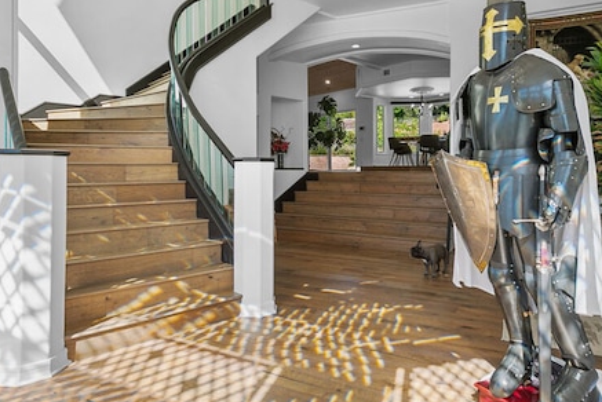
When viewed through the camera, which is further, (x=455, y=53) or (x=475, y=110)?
(x=455, y=53)

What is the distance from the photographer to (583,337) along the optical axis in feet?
6.40

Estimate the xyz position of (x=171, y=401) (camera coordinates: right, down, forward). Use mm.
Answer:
(-662, 1025, 2281)

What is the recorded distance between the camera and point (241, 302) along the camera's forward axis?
3.65m

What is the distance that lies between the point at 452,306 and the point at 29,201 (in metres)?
3.34

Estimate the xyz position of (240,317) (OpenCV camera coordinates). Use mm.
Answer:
(-489, 938, 3614)

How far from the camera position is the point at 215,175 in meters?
4.43

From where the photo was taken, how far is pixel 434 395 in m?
2.35

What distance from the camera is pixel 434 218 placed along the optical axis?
23.4 feet

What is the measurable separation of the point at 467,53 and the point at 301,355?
198 inches

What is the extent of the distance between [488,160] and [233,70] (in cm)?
451

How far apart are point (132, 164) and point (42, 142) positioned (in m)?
0.96

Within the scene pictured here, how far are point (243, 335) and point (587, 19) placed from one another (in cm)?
554

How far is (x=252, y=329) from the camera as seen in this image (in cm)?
333

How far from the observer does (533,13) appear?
5817 millimetres

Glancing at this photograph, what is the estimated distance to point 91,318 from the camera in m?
3.05

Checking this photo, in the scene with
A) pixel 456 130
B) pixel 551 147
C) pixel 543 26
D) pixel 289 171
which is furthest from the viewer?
pixel 289 171

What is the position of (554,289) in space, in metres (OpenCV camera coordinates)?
(1.09, 0.38, 1.94)

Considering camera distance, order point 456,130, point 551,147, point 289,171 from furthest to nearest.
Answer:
1. point 289,171
2. point 456,130
3. point 551,147

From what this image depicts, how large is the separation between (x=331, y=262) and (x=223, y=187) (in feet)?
7.29

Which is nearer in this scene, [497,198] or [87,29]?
[497,198]

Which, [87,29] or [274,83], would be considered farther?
[274,83]

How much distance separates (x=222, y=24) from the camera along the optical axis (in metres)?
5.77
